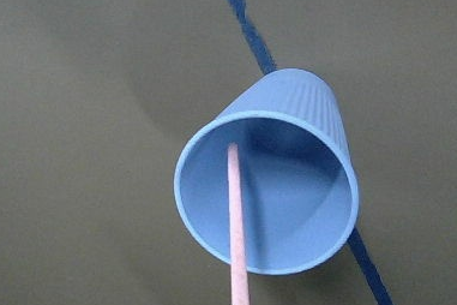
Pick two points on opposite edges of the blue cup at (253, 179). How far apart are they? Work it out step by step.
True span ≈ 8.1 cm
Edge pixels: (176, 200), (348, 155)
Apparent span = √((348 - 176)² + (200 - 155)²) = 178 px
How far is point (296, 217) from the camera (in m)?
0.291
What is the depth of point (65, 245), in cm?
43.7
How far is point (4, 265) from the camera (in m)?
0.467
